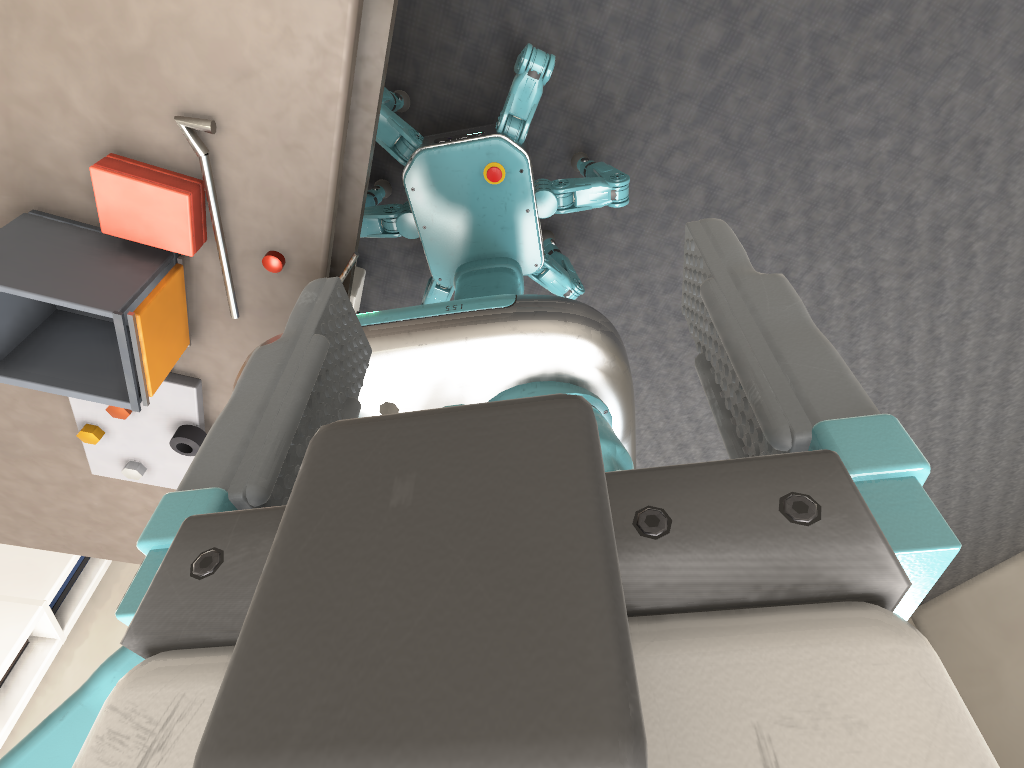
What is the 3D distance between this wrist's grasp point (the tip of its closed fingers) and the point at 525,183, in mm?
1098

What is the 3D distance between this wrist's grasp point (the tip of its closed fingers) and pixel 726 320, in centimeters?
6.4

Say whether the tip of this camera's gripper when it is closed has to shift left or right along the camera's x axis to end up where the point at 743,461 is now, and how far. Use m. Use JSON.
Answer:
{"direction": "right", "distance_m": 0.030}

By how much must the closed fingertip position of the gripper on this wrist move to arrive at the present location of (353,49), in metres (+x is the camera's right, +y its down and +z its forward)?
(-0.177, -0.346, 0.444)

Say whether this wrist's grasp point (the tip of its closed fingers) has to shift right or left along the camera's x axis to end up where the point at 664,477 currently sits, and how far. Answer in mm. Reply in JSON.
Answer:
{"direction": "right", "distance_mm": 20}

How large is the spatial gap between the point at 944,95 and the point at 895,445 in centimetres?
171.3

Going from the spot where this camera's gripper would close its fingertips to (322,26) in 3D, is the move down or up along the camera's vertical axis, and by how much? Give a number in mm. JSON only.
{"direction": "up", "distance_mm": 357}

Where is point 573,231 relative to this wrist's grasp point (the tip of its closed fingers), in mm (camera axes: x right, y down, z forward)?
(175, -408, 1382)

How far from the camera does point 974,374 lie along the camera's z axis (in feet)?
6.244

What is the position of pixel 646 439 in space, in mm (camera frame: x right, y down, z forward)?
(535, 221, 2144)

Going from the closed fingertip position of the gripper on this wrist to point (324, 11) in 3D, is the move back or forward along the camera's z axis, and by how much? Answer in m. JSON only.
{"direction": "forward", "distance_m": 0.413}

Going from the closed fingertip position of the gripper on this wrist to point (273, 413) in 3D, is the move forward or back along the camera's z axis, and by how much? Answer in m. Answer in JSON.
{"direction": "back", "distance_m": 0.044}

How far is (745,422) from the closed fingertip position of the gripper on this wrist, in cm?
7.4

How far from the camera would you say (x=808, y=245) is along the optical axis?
1565mm

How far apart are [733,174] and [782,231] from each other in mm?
246

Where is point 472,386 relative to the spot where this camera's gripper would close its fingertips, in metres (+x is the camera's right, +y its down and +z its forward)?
(-0.045, 0.029, 0.448)

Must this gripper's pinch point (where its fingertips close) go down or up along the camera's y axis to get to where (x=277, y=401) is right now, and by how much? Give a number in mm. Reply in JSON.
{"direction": "down", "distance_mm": 30}

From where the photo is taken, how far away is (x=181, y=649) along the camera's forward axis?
69mm

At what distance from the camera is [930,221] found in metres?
1.514

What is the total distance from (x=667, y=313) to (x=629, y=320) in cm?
12.1
